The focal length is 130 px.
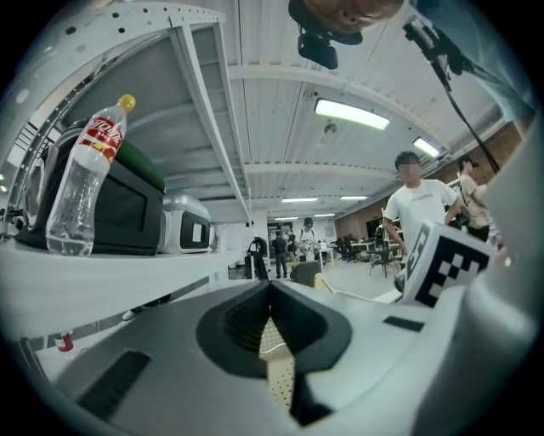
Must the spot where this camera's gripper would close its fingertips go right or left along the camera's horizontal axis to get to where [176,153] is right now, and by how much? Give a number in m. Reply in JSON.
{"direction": "left", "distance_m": 0.399}

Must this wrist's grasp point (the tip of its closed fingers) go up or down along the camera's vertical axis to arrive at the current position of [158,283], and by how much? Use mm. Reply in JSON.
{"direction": "down", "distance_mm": 22}

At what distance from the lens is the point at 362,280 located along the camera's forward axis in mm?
2406

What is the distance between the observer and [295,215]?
466.8cm

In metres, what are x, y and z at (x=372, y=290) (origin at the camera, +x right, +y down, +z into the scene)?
(1.875, 1.318, 1.813)

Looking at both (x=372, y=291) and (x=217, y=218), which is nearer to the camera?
(x=217, y=218)

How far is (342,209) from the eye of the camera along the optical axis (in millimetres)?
4666

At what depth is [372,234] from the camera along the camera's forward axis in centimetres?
418.8

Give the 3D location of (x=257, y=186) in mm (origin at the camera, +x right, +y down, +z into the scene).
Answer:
(-390, -957, 3642)

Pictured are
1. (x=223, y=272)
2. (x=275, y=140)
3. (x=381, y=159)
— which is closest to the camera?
(x=223, y=272)

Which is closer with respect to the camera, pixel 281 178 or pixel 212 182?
pixel 212 182

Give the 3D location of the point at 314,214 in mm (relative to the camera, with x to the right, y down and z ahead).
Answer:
(1647, -184, 4632)

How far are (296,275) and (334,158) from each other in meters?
2.632

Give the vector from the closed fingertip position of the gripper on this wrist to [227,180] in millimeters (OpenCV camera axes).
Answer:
(-253, -270, 585)

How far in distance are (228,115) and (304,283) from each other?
6.010ft

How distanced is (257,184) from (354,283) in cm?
345.2

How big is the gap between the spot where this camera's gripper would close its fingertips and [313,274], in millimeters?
1640

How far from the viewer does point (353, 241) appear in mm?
4524

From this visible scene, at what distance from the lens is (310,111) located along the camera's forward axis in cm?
149.9

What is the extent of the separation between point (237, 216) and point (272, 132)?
1533mm

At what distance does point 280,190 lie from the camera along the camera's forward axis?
4034mm

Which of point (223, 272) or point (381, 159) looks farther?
point (381, 159)

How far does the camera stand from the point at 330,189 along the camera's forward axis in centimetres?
412.2

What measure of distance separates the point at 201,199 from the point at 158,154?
528 millimetres

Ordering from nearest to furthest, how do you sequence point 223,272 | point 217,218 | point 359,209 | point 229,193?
point 229,193
point 217,218
point 223,272
point 359,209

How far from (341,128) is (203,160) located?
2.371 metres

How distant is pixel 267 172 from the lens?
272.5 cm
